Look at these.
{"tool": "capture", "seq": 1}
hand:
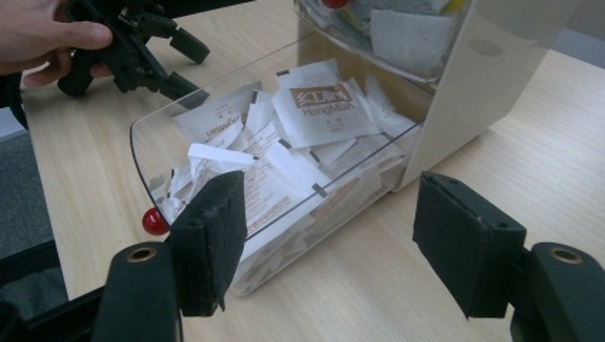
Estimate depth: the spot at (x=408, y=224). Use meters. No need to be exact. 0.22 metres
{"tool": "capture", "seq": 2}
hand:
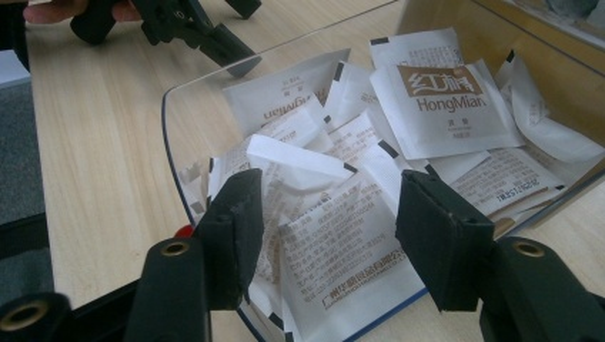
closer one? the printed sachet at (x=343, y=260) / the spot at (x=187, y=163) The printed sachet at (x=343, y=260)
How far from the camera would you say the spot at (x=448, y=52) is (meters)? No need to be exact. 0.16 metres
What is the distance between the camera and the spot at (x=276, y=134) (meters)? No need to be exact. 0.15 metres
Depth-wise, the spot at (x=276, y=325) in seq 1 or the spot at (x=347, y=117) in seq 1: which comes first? The spot at (x=276, y=325) in seq 1
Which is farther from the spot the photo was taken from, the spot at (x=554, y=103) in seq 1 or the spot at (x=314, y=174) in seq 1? The spot at (x=554, y=103) in seq 1
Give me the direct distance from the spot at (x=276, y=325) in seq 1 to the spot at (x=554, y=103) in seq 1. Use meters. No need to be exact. 0.37 metres
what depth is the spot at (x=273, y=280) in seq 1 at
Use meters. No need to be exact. 0.19 metres
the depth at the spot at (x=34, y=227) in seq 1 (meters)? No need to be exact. 0.88 metres
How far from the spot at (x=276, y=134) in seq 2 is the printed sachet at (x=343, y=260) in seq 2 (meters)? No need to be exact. 0.07 metres
